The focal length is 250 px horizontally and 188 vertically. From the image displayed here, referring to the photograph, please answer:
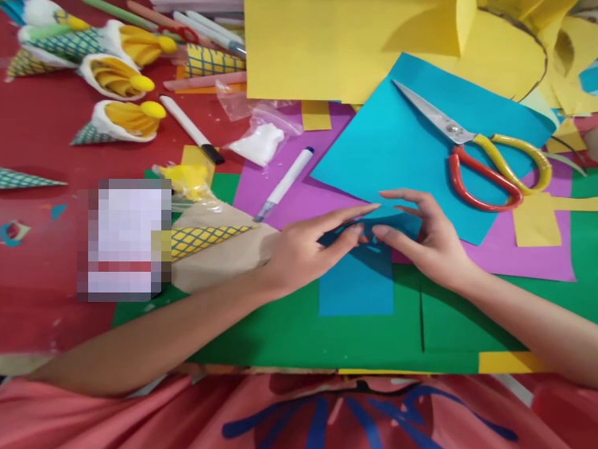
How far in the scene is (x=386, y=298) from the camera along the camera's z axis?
0.251m

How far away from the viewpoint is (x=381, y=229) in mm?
207

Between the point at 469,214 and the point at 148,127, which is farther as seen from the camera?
the point at 148,127

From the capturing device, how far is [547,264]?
218 millimetres

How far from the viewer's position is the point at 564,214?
223mm

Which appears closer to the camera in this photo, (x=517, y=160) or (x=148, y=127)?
(x=517, y=160)

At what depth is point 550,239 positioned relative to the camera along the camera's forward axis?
223 millimetres

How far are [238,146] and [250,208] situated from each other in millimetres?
89

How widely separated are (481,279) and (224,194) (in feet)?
0.940

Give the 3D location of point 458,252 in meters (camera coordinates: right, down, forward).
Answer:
(0.136, 0.032, 0.191)

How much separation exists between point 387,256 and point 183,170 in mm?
244

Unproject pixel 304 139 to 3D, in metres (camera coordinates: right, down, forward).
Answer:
(0.008, -0.132, 0.290)

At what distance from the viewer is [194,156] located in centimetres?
31.3

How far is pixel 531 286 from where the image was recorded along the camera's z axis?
0.222m

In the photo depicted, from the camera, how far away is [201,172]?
291mm

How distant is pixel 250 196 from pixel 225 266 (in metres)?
0.104

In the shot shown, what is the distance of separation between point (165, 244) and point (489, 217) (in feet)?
1.127

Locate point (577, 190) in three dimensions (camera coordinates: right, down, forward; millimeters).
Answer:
(316, -51, 223)

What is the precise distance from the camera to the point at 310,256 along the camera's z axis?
209mm

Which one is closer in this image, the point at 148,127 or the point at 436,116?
the point at 436,116

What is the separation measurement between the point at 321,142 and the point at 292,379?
33.2 centimetres
